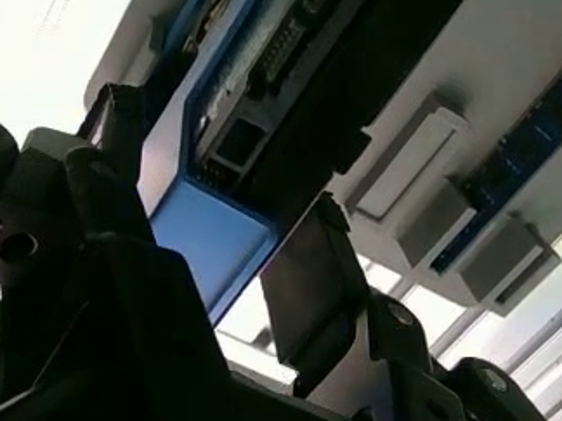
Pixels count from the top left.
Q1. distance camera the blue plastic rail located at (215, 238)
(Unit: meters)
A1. 0.125 m

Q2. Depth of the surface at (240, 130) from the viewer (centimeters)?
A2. 12.0 cm

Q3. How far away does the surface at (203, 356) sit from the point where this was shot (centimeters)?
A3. 7.9 cm

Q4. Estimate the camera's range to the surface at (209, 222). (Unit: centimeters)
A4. 12.3 cm

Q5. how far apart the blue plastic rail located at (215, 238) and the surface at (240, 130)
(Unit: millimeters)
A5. 20 mm

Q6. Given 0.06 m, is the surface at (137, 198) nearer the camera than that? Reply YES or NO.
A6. NO

